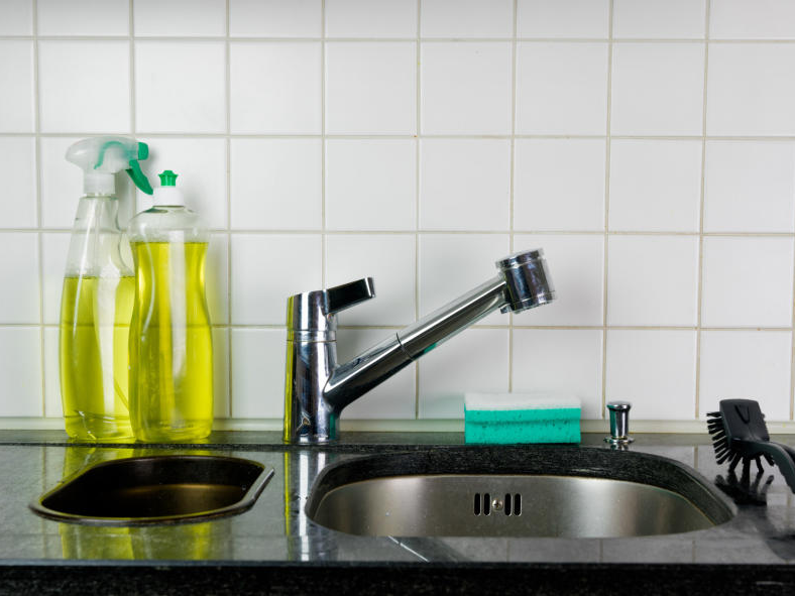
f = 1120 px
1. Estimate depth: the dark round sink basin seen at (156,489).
around 98.3 cm
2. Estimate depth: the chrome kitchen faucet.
around 100.6 cm
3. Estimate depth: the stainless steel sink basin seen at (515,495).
around 101.3 cm
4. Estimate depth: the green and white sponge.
around 101.6 cm
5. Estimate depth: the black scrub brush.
around 89.2 cm
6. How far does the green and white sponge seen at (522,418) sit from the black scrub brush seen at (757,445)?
around 21.1 cm
